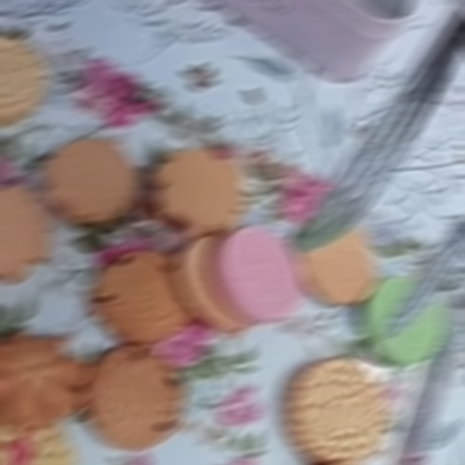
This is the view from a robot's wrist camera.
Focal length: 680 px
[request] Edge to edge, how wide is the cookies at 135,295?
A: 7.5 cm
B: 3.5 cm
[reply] B
